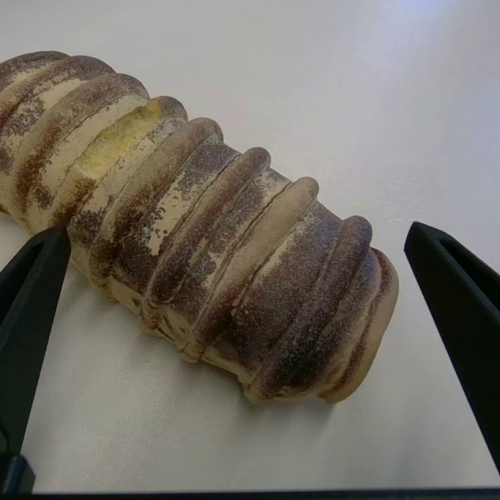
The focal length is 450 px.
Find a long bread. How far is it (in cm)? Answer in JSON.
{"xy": [176, 221], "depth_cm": 12.2}
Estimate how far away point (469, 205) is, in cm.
20.6
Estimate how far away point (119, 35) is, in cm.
23.1
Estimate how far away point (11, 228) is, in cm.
15.9
